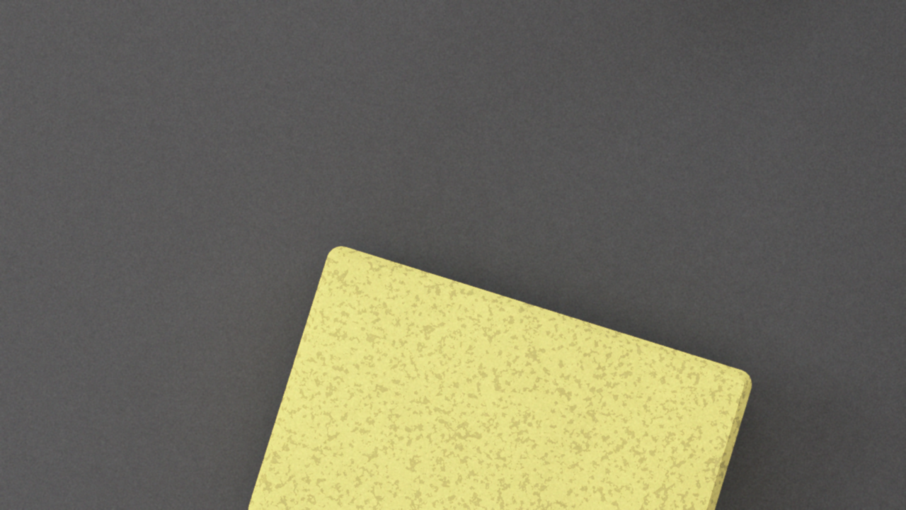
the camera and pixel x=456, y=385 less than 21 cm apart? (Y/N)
N
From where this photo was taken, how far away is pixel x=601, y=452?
41.0 cm
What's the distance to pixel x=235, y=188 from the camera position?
43.9 cm
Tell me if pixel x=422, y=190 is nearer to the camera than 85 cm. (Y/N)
Y
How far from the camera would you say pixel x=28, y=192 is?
43.9 cm
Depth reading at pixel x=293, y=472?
41.0 cm
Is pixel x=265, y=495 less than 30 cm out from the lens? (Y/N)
N
